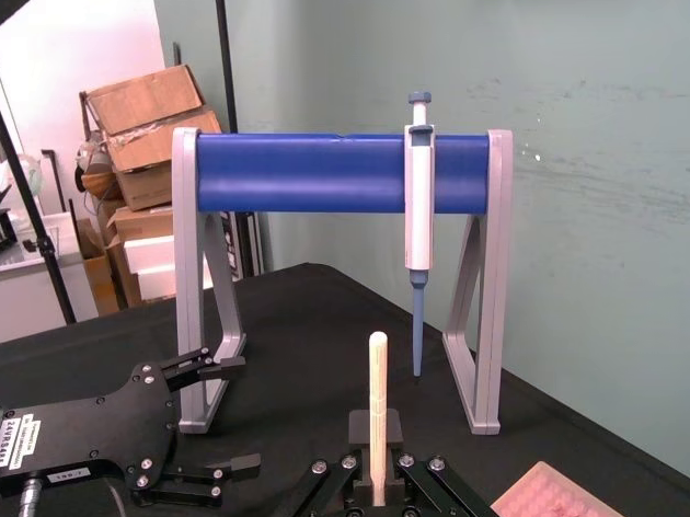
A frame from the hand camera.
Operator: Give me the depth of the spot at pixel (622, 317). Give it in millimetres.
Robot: about 644 mm
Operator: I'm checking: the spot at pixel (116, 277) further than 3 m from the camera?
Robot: nope
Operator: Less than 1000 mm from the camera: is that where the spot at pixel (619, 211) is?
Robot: yep
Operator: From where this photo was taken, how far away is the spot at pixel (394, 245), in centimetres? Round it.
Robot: about 106 cm
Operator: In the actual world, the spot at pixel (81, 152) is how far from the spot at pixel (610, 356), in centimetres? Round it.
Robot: about 208 cm
